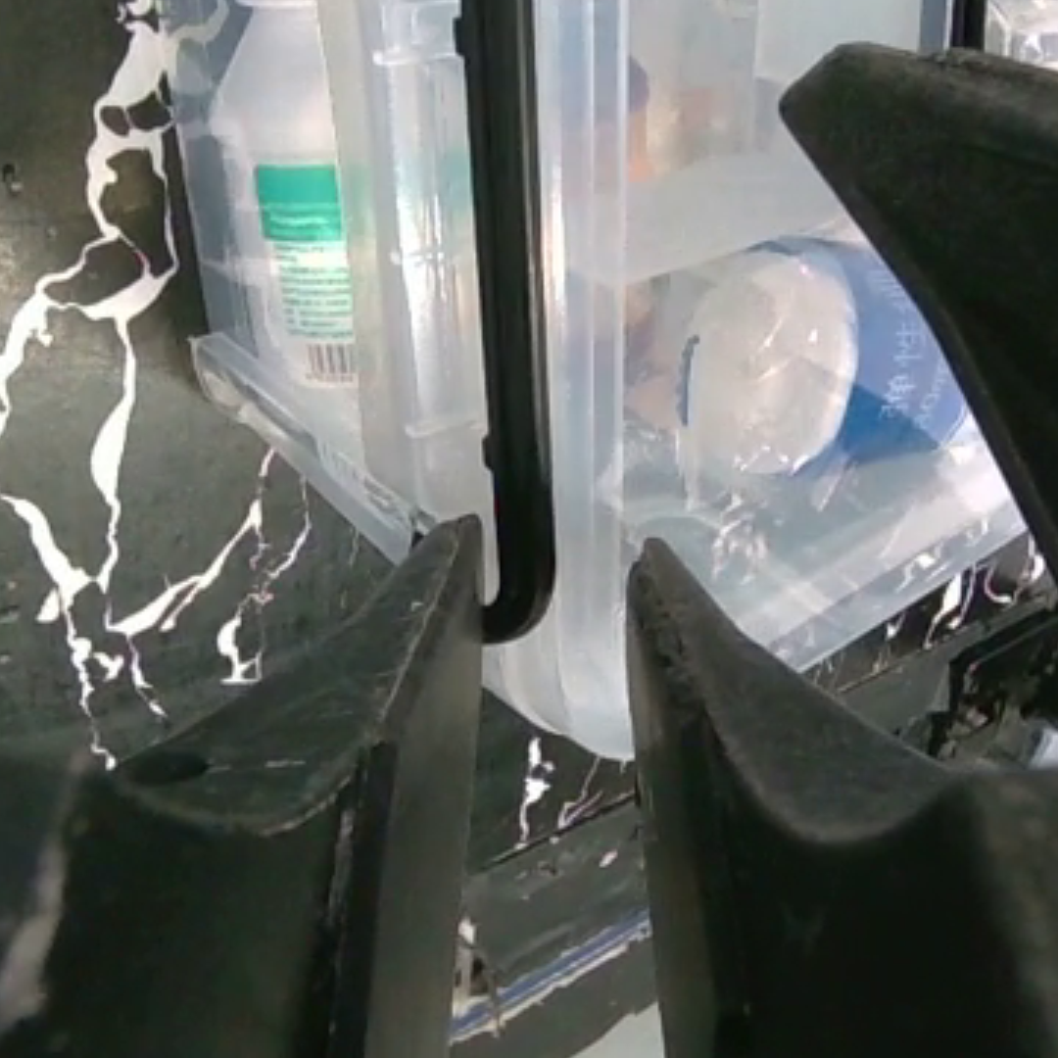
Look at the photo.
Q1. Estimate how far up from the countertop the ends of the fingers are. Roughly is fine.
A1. About 0.12 meters.

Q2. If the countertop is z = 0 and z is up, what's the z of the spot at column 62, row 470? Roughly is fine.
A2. About 0.00 meters.

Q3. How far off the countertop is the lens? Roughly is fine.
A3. About 0.22 meters.

